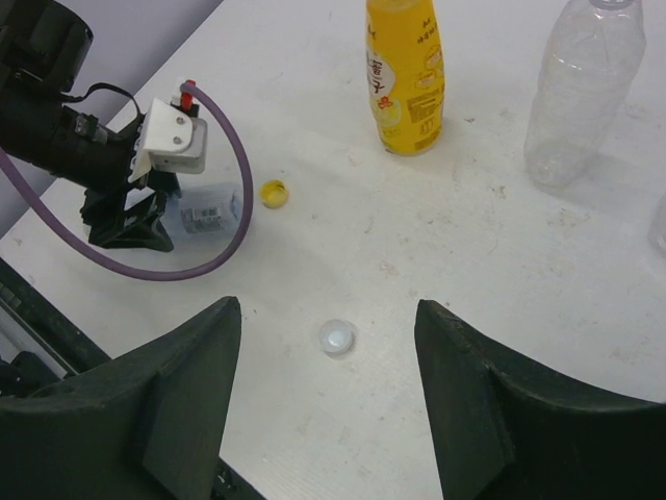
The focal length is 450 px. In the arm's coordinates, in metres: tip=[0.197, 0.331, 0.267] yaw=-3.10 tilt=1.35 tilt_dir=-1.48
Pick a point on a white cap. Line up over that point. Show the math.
White cap: at (337, 330)
Spot straight below the gripper: (408, 410)
Offset right in the picture ≈ -0.059 m
Offset up in the picture ≈ 0.072 m
Picture right, in the arm's axes = (cos(yaw), sin(yaw)) = (cos(-3.10), sin(-3.10)) = (-0.999, -0.042)
Picture up, in the arm's axes = (-sin(yaw), cos(yaw)) = (0.042, -0.999)
Move = offset right × picture right + offset up × picture up = -0.059 × (-0.999, -0.042) + 0.072 × (0.042, -0.999) = (0.062, -0.069) m
Target = tip + move = (0.197, 0.331) + (0.062, -0.069) = (0.259, 0.262) m
Distance to move = √(0.062² + (-0.069)²) = 0.093 m
Lined up before moving (within 0.02 m)? 0.093 ≥ 0.02, so no
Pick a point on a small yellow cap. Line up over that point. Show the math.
Small yellow cap: at (273, 192)
Spot straight below the gripper: (408, 410)
Offset right in the picture ≈ -0.132 m
Offset up in the picture ≈ 0.238 m
Picture right, in the arm's axes = (cos(yaw), sin(yaw)) = (cos(-3.10), sin(-3.10)) = (-0.999, -0.042)
Picture up, in the arm's axes = (-sin(yaw), cos(yaw)) = (0.042, -0.999)
Move = offset right × picture right + offset up × picture up = -0.132 × (-0.999, -0.042) + 0.238 × (0.042, -0.999) = (0.142, -0.232) m
Target = tip + move = (0.197, 0.331) + (0.142, -0.232) = (0.339, 0.099) m
Distance to move = √(0.142² + (-0.232)²) = 0.272 m
Lined up before moving (within 0.02 m)? 0.272 ≥ 0.02, so no
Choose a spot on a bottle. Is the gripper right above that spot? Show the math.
Bottle: at (594, 51)
Spot straight below the gripper: (408, 410)
Offset right in the picture ≈ 0.156 m
Offset up in the picture ≈ 0.201 m
Picture right, in the arm's axes = (cos(yaw), sin(yaw)) = (cos(-3.10), sin(-3.10)) = (-0.999, -0.042)
Picture up, in the arm's axes = (-sin(yaw), cos(yaw)) = (0.042, -0.999)
Move = offset right × picture right + offset up × picture up = 0.156 × (-0.999, -0.042) + 0.201 × (0.042, -0.999) = (-0.147, -0.207) m
Target = tip + move = (0.197, 0.331) + (-0.147, -0.207) = (0.050, 0.124) m
Distance to move = √((-0.147)² + (-0.207)²) = 0.254 m
Lined up (within 0.02 m)? 0.254 ≥ 0.02, so no
